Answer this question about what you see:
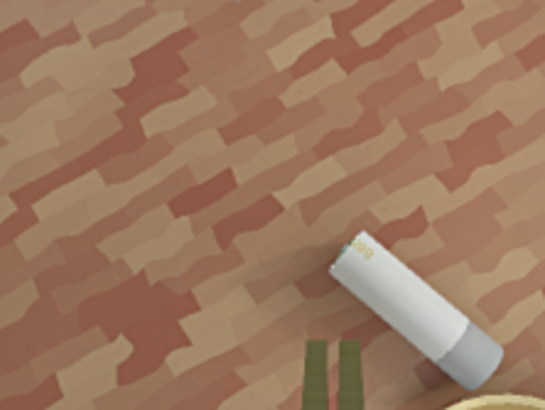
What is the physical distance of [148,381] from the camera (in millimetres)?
233

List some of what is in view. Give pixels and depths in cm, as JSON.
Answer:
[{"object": "battery", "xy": [416, 310], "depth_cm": 20.9}]

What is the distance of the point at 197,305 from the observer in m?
0.237

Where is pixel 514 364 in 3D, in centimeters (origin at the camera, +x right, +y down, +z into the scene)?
(9.7, 6.4, 22.3)

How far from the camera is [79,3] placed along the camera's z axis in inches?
10.34

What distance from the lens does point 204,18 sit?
25.8 centimetres

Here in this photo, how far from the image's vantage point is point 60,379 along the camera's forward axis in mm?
236

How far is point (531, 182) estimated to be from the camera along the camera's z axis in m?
0.235

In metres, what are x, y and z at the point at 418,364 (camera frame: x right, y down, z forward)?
(0.058, 0.064, 0.226)

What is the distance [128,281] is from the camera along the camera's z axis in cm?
24.1

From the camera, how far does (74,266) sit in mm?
243
